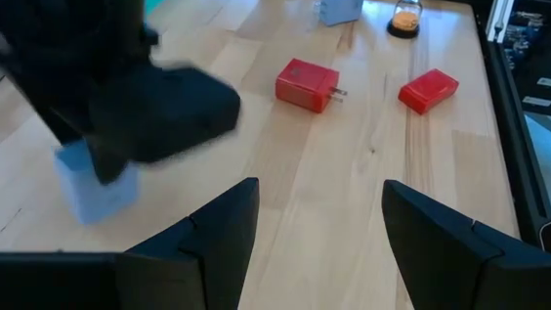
Q1. If you read the photo like a line of English text, does the red plug-in block at pixel x=434, y=86 come after or before the middle?
A1. after

Q2. Scanning the photo from right to left, which object comes up first: the red charger block at pixel x=308, y=81 or the red plug-in block at pixel x=434, y=86?
A2. the red plug-in block

